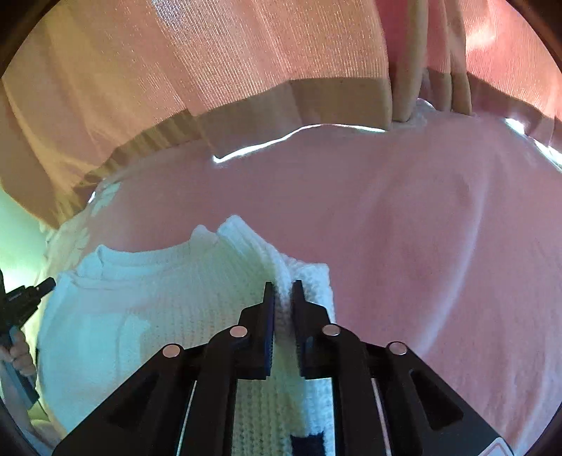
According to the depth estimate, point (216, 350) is 6.7 centimeters from the camera.
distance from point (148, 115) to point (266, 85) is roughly 22.6 centimeters
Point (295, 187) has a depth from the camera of 22.2 centimeters.
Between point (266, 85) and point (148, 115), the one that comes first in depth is point (266, 85).
